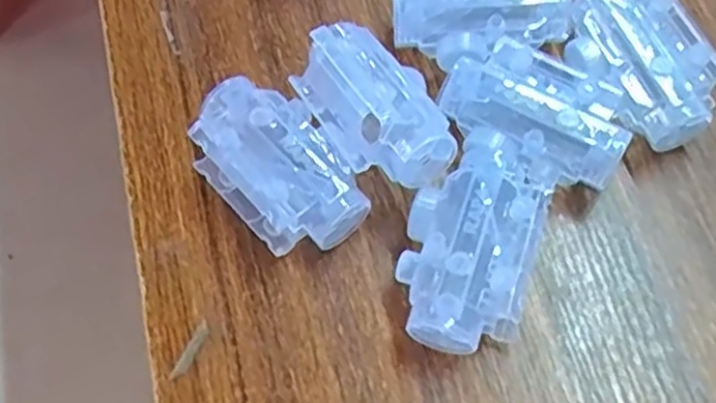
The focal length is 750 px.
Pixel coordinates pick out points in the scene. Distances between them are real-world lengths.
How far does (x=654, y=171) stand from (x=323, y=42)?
0.450 ft

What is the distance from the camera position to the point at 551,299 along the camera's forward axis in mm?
266

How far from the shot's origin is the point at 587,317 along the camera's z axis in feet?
0.86

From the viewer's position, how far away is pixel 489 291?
0.24 metres

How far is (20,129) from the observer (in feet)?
3.69

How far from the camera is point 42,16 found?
109.1 cm

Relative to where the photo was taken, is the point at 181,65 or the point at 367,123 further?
the point at 181,65

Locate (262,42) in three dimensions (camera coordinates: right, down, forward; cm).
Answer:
(-4.0, -6.7, 31.3)

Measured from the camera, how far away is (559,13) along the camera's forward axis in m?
0.29

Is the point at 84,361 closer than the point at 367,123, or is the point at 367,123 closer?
the point at 367,123

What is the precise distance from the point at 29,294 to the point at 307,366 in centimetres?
85.5

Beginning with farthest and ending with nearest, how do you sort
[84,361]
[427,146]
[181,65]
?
1. [84,361]
2. [181,65]
3. [427,146]

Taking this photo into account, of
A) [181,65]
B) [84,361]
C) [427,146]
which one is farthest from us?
[84,361]

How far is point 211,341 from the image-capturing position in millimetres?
261

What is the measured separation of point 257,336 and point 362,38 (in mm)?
116

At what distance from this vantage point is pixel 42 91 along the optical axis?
3.716 feet

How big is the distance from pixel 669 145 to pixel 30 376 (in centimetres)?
93.0

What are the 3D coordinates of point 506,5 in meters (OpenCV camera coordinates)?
(0.059, -0.077, 0.292)

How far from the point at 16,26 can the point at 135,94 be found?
2.994 feet

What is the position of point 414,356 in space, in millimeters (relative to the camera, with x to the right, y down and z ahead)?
(20, 54, 260)

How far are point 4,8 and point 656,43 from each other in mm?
1019

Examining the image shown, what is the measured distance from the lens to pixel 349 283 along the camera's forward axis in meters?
0.27
